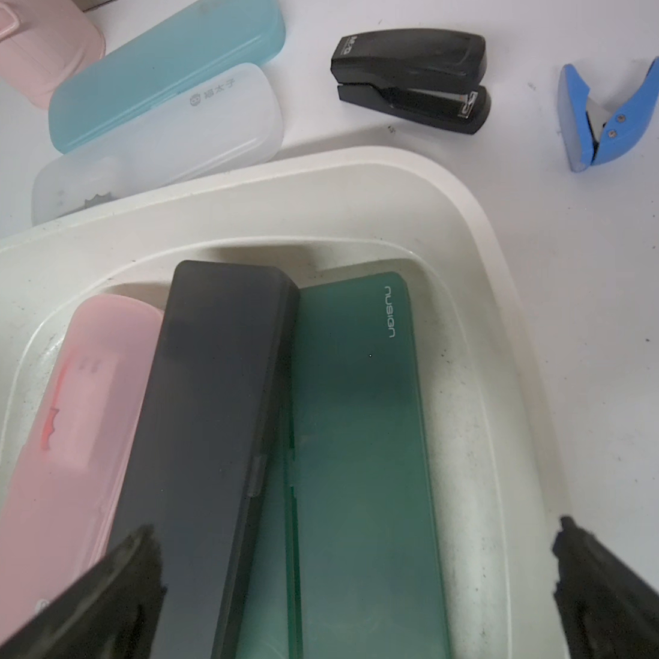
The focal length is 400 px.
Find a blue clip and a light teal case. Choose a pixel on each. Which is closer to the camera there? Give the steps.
Blue clip: pixel (601, 134), depth: about 22.1 cm
Light teal case: pixel (228, 29), depth: about 32.9 cm
Comparison: 22.1 < 32.9
Closer: blue clip
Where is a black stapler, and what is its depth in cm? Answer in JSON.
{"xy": [404, 72], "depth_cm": 24.7}
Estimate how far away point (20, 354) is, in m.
0.301
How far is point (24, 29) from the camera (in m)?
0.325
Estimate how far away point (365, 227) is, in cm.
23.2
